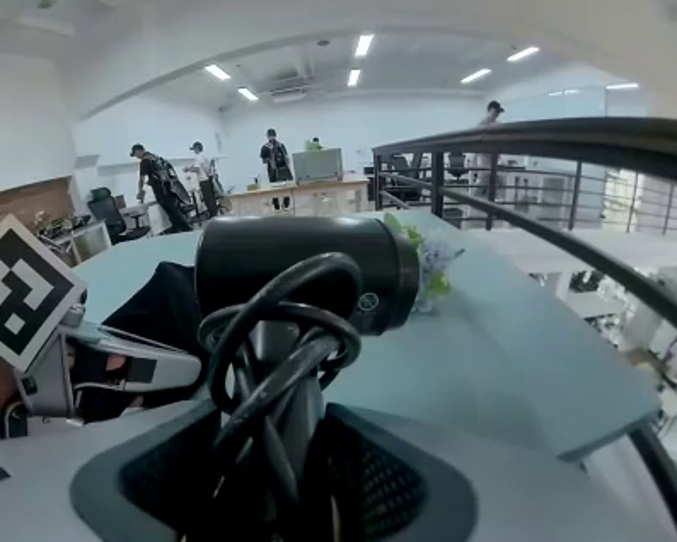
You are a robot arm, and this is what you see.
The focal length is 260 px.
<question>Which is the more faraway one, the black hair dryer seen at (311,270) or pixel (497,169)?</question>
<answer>pixel (497,169)</answer>
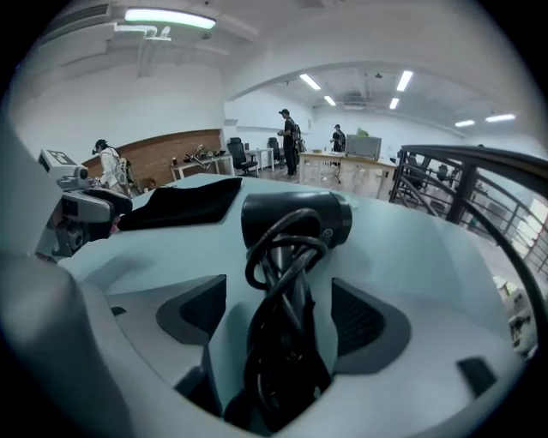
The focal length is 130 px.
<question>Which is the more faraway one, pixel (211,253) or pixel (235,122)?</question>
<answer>pixel (235,122)</answer>
